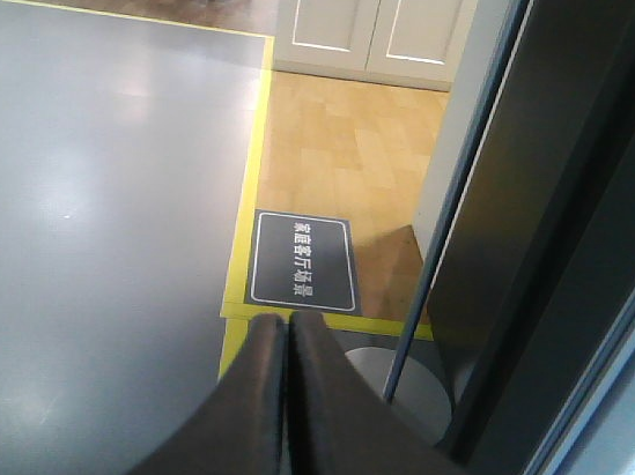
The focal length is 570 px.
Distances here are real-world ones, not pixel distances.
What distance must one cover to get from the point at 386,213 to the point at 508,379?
4.982 feet

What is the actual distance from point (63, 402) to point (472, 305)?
2.819ft

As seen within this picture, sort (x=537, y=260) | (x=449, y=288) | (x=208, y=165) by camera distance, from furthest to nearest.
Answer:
(x=208, y=165), (x=449, y=288), (x=537, y=260)

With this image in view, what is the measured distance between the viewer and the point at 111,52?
2.767 meters

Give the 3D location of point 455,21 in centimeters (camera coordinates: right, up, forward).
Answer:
(67.8, 107.1, 285.8)

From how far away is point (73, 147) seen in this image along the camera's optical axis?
1971 millimetres

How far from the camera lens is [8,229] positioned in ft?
5.151

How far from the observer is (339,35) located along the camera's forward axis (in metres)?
2.838

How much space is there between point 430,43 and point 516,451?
274.8 centimetres

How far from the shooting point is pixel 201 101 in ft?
8.030

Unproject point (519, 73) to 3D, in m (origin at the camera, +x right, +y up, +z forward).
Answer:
(0.380, 0.310, 1.100)

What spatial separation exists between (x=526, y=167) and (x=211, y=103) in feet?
5.541

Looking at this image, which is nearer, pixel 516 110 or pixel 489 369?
pixel 489 369

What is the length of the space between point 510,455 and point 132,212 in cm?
148.7

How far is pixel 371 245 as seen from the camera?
5.720ft

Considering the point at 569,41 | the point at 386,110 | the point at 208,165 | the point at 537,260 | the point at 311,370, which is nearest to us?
the point at 311,370

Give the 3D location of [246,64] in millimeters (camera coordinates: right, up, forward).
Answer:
(-361, 888, 2896)

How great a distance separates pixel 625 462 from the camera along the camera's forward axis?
1.252 feet

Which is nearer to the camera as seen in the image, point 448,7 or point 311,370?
point 311,370

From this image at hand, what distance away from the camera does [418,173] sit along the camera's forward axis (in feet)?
7.088

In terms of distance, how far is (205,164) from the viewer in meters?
2.002

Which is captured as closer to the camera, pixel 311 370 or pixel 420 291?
pixel 311 370

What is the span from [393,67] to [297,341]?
9.766ft
